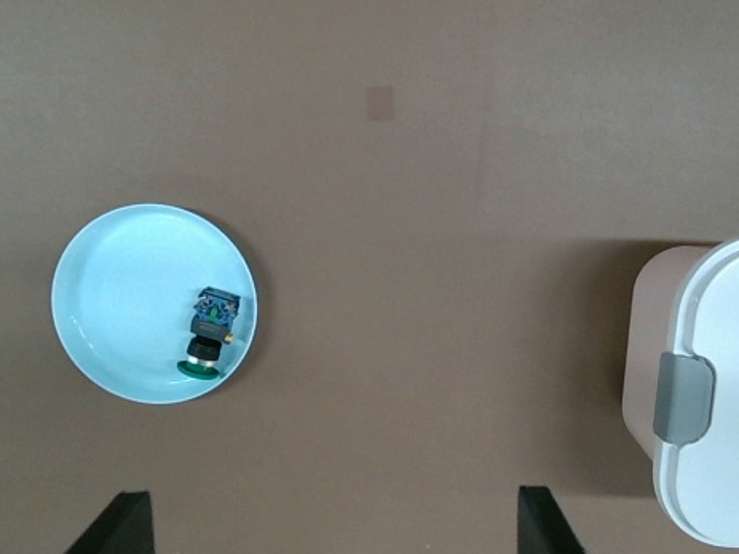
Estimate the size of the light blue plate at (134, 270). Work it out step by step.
Actual span ≈ 18.5 cm
Opposite edges: (51, 304), (256, 304)
Span in pixels = 256 - 51 = 205 px
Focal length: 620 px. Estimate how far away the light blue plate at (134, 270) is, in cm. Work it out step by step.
Distance from the camera = focal length × actual span / span in pixels = 620 × 18.5 / 205 = 56.0 cm
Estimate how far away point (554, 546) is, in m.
0.119
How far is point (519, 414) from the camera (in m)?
0.599
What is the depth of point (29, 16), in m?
0.537
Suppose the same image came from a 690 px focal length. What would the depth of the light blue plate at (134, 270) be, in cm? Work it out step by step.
Distance from the camera = focal length × actual span / span in pixels = 690 × 18.5 / 205 = 62.3 cm
